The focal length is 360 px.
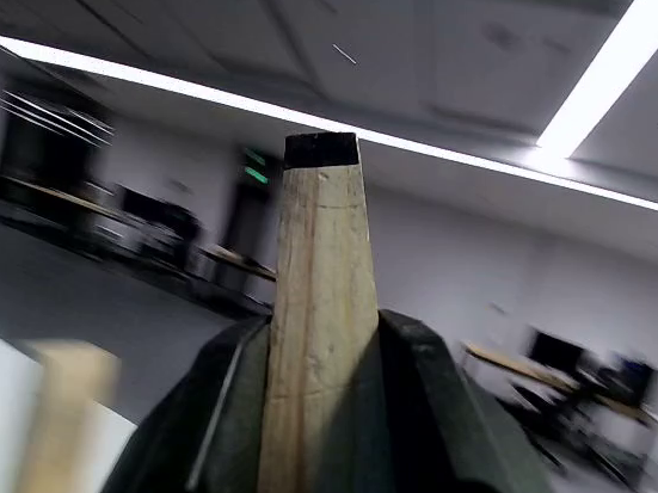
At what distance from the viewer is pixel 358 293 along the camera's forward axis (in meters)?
0.08

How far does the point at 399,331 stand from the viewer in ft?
0.23

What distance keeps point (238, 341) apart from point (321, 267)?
2.9 cm

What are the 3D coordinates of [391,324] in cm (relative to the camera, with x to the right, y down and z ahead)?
(1.3, 1.7, 7.5)

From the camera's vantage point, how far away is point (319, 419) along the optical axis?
2.78 inches

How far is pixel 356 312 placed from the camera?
0.08 m

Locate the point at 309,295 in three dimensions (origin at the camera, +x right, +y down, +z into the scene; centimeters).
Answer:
(-0.5, 1.2, 8.5)

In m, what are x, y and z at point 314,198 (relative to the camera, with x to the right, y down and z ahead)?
(-0.004, -0.013, 0.102)

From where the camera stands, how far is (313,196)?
103 millimetres

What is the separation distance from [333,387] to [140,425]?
0.04m

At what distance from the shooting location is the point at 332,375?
0.247 feet

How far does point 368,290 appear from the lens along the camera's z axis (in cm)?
8.5

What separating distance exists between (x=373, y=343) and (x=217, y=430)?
0.04 m

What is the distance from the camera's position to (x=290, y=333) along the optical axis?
0.262ft

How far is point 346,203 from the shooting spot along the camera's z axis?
100 mm
